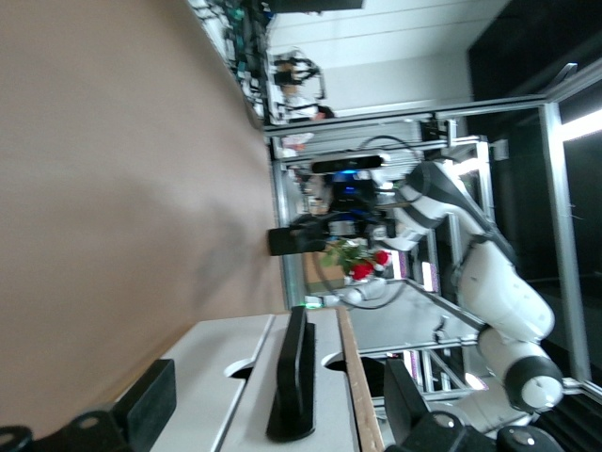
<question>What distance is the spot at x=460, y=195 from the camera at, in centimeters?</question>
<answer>64.8 cm or so.</answer>
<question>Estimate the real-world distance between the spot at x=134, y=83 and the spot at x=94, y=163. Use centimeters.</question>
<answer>About 14.0 cm, straight-line.</answer>
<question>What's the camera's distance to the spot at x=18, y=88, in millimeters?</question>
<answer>239 mm.</answer>
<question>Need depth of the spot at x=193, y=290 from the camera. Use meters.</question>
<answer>It's 0.510 m away.</answer>
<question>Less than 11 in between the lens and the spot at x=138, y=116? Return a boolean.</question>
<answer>False</answer>
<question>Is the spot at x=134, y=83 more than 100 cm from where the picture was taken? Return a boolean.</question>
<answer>False</answer>
